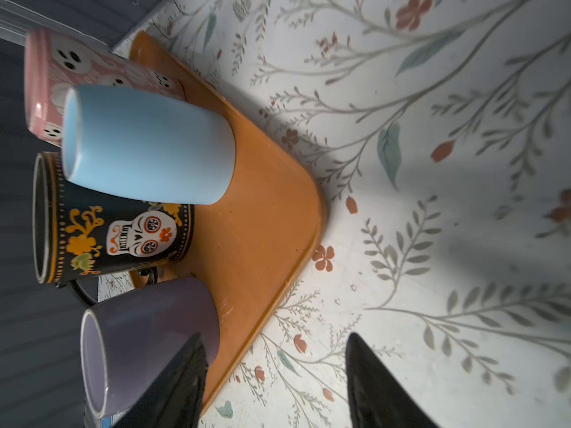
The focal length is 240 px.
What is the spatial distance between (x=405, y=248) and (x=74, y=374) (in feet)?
2.534

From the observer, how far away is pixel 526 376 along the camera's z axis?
101 mm

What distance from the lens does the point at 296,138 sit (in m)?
0.170

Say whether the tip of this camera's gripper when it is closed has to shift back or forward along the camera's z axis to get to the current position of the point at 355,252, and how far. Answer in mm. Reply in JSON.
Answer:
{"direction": "forward", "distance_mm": 48}

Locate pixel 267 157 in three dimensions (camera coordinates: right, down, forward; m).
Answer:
(-0.015, -0.041, 0.185)

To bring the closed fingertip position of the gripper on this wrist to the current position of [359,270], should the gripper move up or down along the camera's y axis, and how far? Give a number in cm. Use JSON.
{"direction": "up", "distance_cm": 1.8}

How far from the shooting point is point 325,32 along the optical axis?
15.3 cm

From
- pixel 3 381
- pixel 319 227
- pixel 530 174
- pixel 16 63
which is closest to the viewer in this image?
pixel 530 174

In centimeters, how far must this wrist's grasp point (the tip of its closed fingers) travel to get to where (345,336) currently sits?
6.9

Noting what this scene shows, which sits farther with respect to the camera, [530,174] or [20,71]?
[20,71]

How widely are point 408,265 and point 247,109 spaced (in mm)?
163

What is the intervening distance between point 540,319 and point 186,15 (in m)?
0.360

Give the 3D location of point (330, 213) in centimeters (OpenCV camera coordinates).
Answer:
(2.8, 0.0, 15.3)

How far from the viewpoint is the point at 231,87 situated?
213mm

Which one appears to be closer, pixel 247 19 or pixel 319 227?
pixel 319 227

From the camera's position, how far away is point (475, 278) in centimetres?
10.9

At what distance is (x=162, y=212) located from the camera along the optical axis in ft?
0.733

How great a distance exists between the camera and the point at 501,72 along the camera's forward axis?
0.337 ft

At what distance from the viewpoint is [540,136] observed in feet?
0.317

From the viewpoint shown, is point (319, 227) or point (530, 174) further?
point (319, 227)

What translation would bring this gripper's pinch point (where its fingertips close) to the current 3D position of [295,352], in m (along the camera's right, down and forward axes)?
(0.012, 0.042, 0.075)

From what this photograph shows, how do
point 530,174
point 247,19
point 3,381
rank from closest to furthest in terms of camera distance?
point 530,174 < point 247,19 < point 3,381

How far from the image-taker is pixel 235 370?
21.3 centimetres

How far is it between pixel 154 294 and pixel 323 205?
0.551 feet

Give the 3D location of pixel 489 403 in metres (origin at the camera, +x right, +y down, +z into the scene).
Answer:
(0.086, 0.075, 0.108)

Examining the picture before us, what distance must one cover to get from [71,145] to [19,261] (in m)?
0.501
